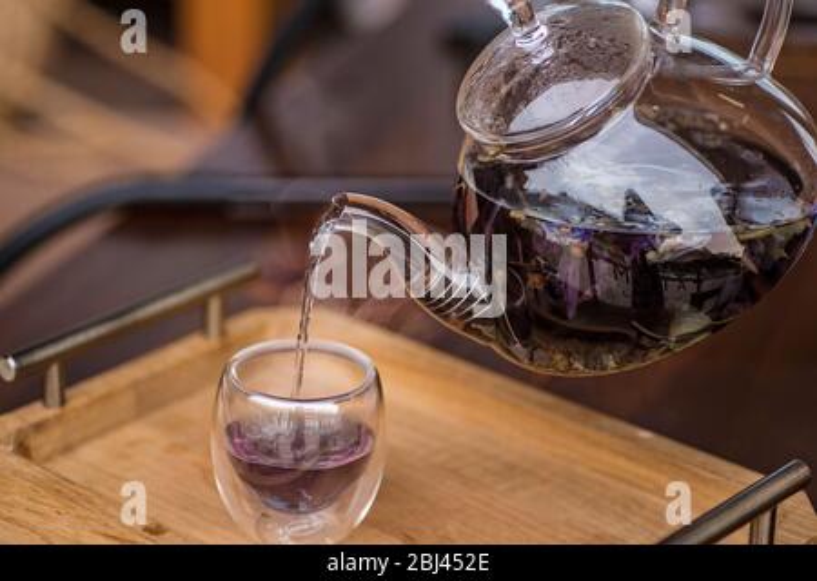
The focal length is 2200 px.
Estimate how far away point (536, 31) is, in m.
0.781
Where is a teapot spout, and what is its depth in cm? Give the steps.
Position in the image: (429, 260)
Edge pixels: (333, 200), (503, 307)
Size in pixels = √((503 - 333)² + (307 - 200)²) = 201 px
Physical size ≈ 7.2 cm
Depth = focal length × physical size / size in pixels = 2200 × 7.2 / 201 = 78.8 cm
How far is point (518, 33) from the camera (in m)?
0.783
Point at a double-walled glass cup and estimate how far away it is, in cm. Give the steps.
Position in the image: (298, 442)
Edge pixels: (295, 541), (311, 342)
Size in pixels = √((311 - 295)² + (541 - 342)²) = 200 px
Physical size ≈ 7.2 cm
Depth = focal length × physical size / size in pixels = 2200 × 7.2 / 200 = 79.2 cm
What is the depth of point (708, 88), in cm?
78.3
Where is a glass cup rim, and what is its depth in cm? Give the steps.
Position in the image: (313, 347)
Edge pixels: (227, 365), (376, 371)
Size in pixels = √((376 - 227)² + (371 - 365)²) = 149 px
Physical size ≈ 5.6 cm
Depth = focal length × physical size / size in pixels = 2200 × 5.6 / 149 = 82.7 cm
